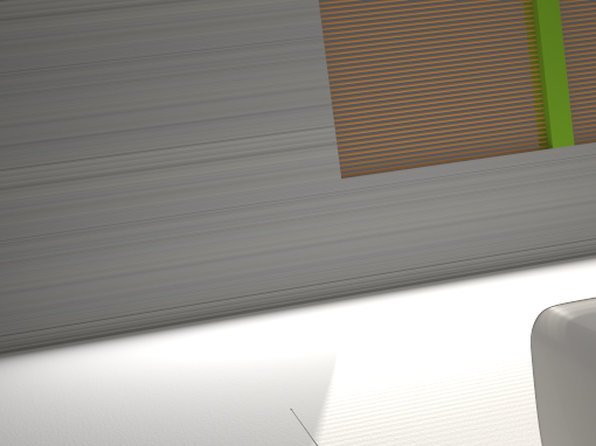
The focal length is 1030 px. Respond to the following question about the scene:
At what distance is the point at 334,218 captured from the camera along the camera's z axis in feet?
19.0

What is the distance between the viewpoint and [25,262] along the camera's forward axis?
5569 mm

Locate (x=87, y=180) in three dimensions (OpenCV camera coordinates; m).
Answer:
(-1.12, -0.23, 5.57)

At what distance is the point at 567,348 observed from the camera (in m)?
2.50

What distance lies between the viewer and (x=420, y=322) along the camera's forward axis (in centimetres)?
497

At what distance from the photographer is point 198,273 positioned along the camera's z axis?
18.7 feet

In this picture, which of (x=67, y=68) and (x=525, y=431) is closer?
(x=525, y=431)

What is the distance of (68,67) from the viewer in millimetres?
5498

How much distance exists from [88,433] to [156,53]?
2.32 metres

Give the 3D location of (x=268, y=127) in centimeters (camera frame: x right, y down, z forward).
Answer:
(-16, -52, 568)

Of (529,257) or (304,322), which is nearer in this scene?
(304,322)

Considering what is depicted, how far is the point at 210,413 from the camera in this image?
157 inches

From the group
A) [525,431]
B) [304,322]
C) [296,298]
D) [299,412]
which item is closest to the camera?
[525,431]

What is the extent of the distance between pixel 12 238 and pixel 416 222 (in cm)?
220

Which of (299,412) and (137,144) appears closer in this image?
(299,412)

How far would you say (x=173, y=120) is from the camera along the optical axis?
18.4 ft

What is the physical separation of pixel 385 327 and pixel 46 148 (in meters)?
2.03

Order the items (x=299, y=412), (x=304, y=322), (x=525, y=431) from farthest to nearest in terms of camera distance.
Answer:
(x=304, y=322), (x=299, y=412), (x=525, y=431)

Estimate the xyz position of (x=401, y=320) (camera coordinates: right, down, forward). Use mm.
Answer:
(510, 479, 5077)

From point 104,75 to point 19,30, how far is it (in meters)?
0.48

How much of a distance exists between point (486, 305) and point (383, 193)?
1001 millimetres

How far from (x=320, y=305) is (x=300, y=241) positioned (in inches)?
14.8

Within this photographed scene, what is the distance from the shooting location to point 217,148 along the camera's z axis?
5657 mm
